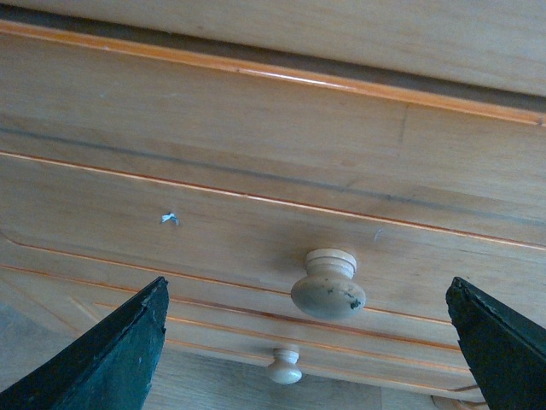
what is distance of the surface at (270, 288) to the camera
5.8 in
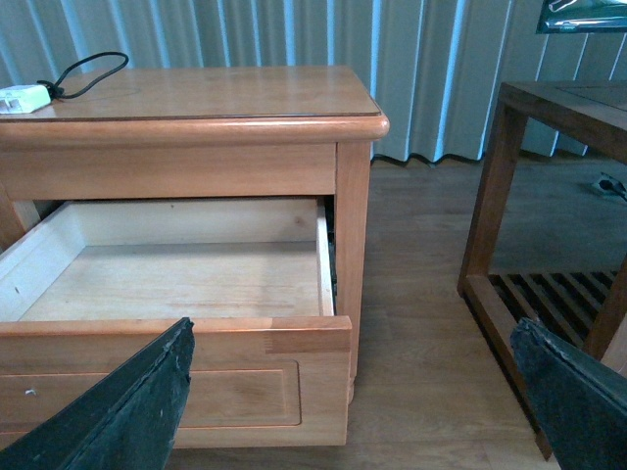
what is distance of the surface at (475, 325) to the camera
32.3 in
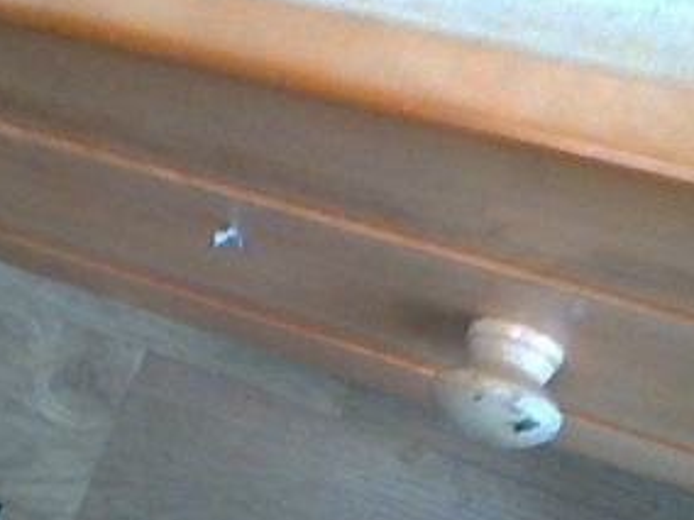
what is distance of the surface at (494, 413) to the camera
6.9 in
